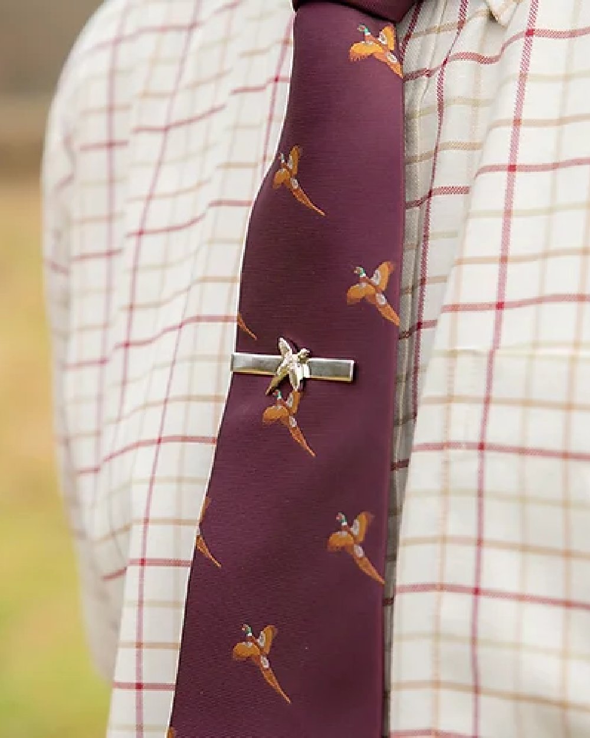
Prompt: Is pixel x=197, y=469 more than 20 inches from where the picture was taken? Write 1 for yes and 0 for no.
Response: 1

Prompt: Range to pixel x=481, y=487, in inches? No need to be exact.
Response: About 27 inches from the camera.

Prompt: Find the distance between the tie clip bar located at x=312, y=365 and the camera. (Unit: inches) No need to be exact.
Response: 28 inches.

